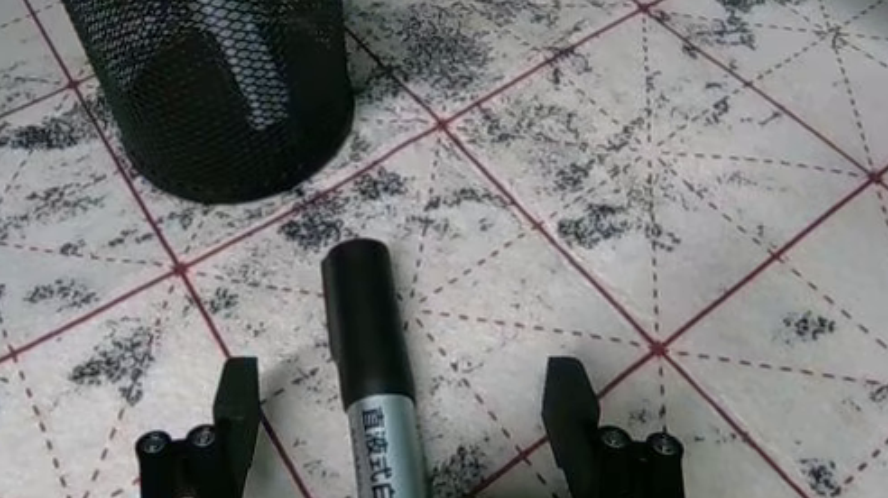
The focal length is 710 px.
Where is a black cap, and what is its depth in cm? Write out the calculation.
Location: (367, 340)
Opposite edges: (328, 329), (399, 315)
Apparent size = √((399 − 328)² + (329 − 315)²) = 72 px
True size ≈ 1.9 cm
Distance from the camera = focal length × true size / apparent size = 710 × 1.9 / 72 = 18.7 cm
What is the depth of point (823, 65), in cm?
26.0
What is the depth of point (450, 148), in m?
0.243
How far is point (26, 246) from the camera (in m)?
0.224
